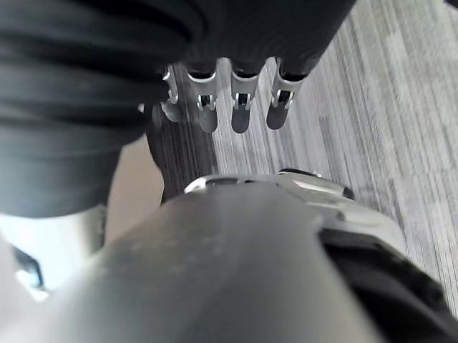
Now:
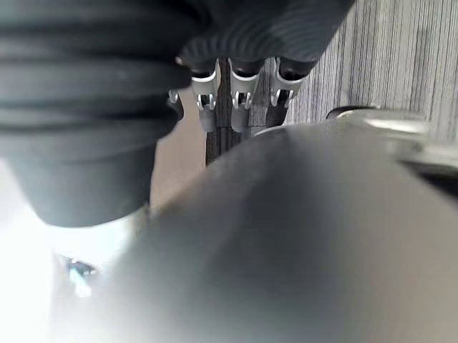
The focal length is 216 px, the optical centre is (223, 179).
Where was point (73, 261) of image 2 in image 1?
moved
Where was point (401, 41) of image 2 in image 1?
[323, 123]
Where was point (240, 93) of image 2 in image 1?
on the gripper
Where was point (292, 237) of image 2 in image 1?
out of view
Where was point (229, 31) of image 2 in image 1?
on the gripper
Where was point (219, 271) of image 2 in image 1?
out of view
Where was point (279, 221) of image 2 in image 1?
out of view
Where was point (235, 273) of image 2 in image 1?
out of view
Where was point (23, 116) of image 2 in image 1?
out of view
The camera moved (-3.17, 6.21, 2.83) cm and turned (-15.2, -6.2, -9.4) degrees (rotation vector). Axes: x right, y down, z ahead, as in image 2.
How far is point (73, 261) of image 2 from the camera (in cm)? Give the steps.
In image 1: it moved, so can't triangulate
Depth by eye ≈ 6.9 cm
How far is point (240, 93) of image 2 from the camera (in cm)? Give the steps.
In image 1: it moves with the camera, so can't triangulate
Depth by eye ≈ 14.1 cm
